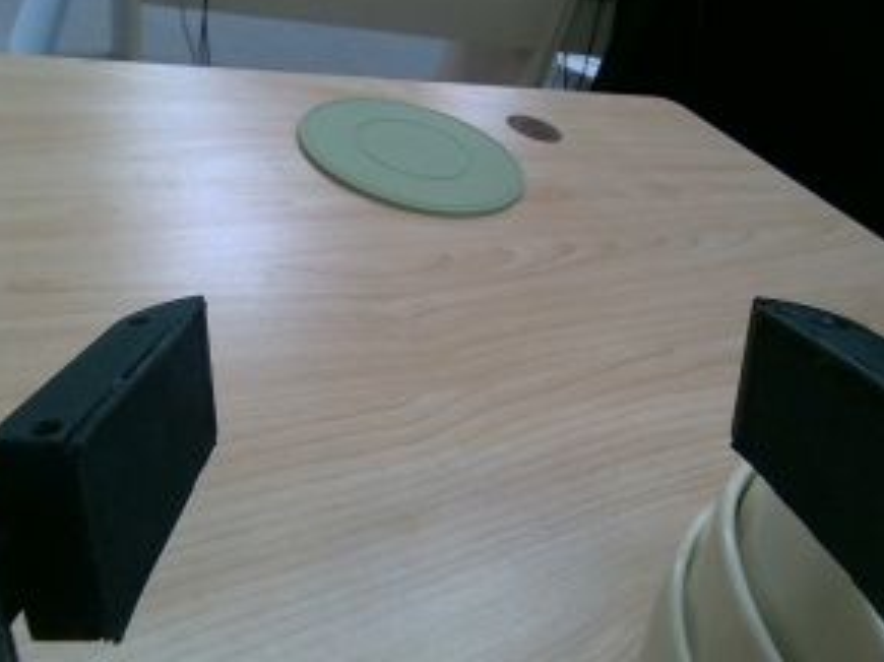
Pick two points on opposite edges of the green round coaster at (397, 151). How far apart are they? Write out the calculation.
Physical size ≈ 15.6 cm
Edge pixels: (302, 120), (519, 193)
Size in the image = √((519 - 302)² + (193 - 120)²) = 229 px
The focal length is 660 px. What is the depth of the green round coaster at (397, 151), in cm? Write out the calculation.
Depth = focal length · physical size / size in the image = 660 · 15.6 / 229 = 45.0 cm
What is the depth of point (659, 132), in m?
0.63
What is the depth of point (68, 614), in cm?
6.7
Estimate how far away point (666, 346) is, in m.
0.36
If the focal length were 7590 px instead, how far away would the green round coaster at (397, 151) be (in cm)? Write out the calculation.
Depth = focal length · physical size / size in the image = 7590 · 15.6 / 229 = 517.0 cm
